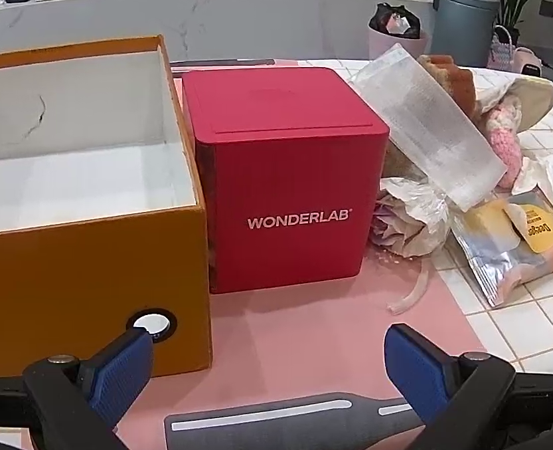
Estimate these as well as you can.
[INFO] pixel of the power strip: not in view
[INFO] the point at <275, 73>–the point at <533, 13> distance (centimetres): 244
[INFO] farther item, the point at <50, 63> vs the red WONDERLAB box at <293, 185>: point at <50, 63>
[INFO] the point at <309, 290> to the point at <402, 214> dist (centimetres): 8
